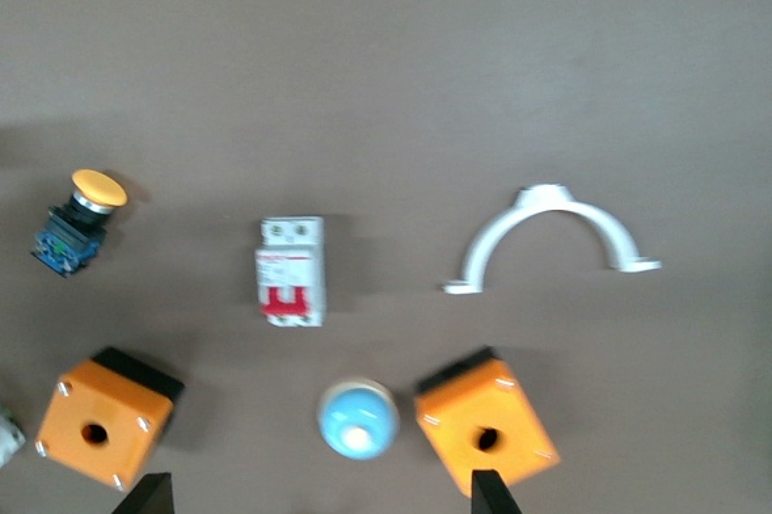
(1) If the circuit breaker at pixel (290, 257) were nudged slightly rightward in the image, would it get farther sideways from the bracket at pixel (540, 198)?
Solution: No
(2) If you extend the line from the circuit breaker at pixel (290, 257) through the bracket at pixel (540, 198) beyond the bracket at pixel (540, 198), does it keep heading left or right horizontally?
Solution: Right
